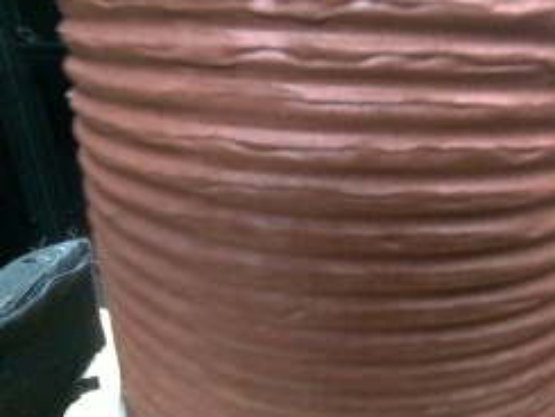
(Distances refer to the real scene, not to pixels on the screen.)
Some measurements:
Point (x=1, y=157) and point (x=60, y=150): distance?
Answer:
0.4 feet.
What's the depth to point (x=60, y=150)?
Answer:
4.3 feet.
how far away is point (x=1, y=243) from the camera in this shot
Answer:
4.2 feet.
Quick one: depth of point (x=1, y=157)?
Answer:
4.1 feet.
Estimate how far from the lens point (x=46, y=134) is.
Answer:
4.1 feet.
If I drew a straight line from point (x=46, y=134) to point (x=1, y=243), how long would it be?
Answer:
1.0 feet.
